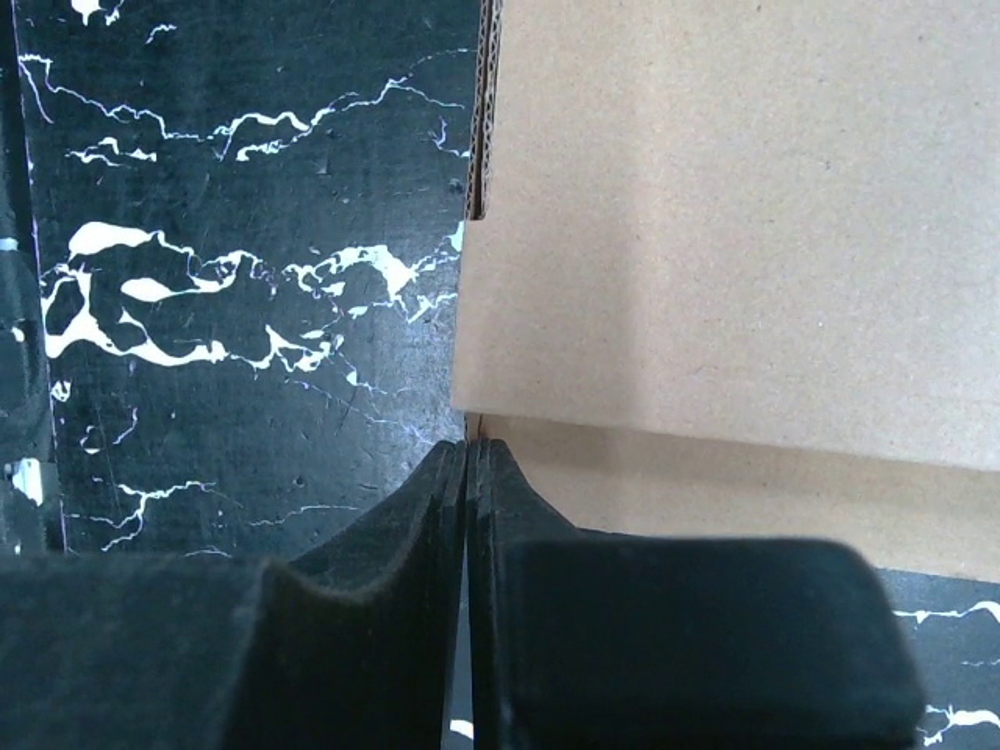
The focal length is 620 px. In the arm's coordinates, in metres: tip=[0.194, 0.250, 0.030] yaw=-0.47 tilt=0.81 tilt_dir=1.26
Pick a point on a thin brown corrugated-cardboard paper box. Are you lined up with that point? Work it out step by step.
Thin brown corrugated-cardboard paper box: at (730, 264)
Where the gripper would land if lowered vertically: (479, 438)
Offset right in the image: about 0.058 m
Offset up in the image: about 0.043 m
Image right, in the arm's axes = (cos(yaw), sin(yaw)) = (cos(-0.47), sin(-0.47)) = (0.892, -0.453)
Image up, in the arm's axes = (-sin(yaw), cos(yaw)) = (0.453, 0.892)
Move = offset right * image right + offset up * image up = 0.058 * (0.892, -0.453) + 0.043 * (0.453, 0.892) = (0.071, 0.012) m
Goal = tip + move = (0.194, 0.250) + (0.071, 0.012) = (0.265, 0.262) m
Length of the move = sqrt(0.071^2 + 0.012^2) = 0.072 m
Lined up (within 0.02 m)? 0.072 >= 0.02, so no
